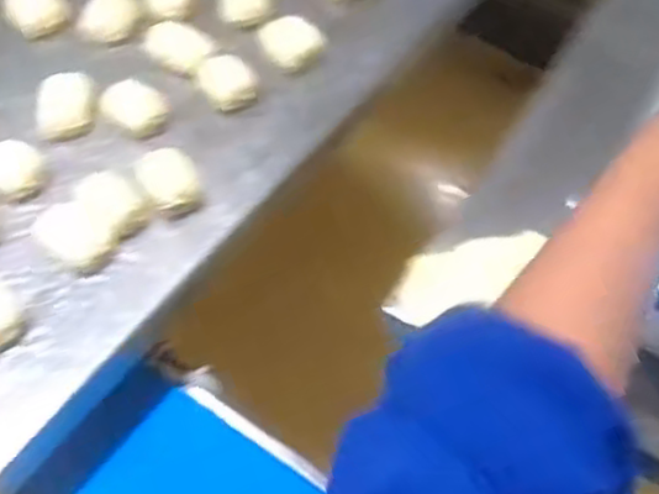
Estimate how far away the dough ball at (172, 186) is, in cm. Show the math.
Endpoints: (154, 149), (186, 214)
Actual size ≈ 6.2 cm
Apparent size = √((186 − 154)² + (214 − 149)²) = 72 px
Focal length ≈ 890 px
Depth = focal length × actual size ÷ apparent size = 890 × 6.2 ÷ 72 = 76.6 cm
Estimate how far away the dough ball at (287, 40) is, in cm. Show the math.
Endpoints: (258, 42), (326, 42)
Actual size ≈ 6.5 cm
Apparent size = 326 − 258 = 68 px
Depth = focal length × actual size ÷ apparent size = 890 × 6.5 ÷ 68 = 85.1 cm
